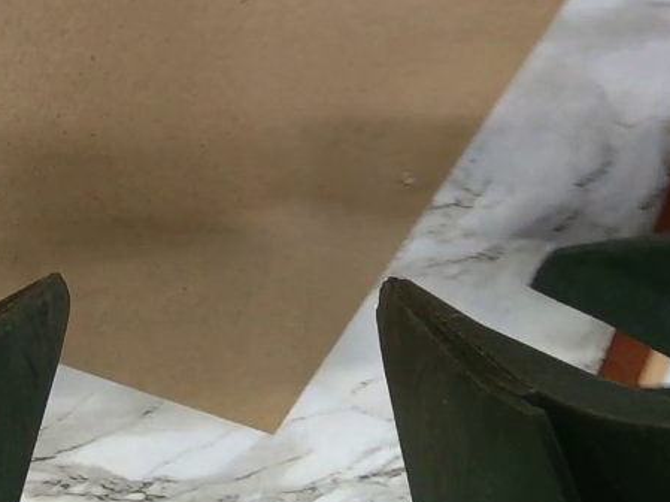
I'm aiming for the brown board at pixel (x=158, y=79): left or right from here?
Should be left.
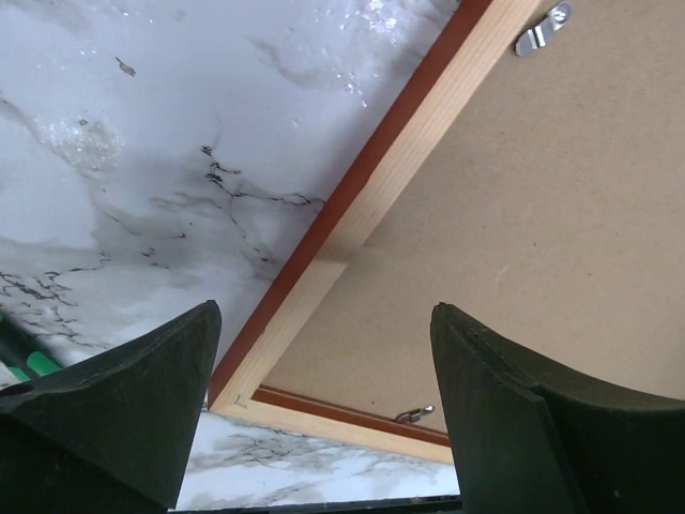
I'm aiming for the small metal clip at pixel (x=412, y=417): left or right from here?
Should be right.
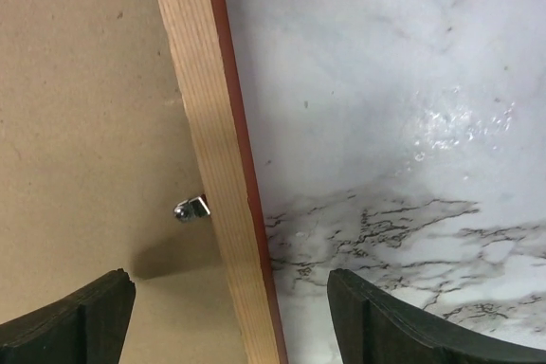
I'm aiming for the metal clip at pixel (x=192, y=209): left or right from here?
Should be left.
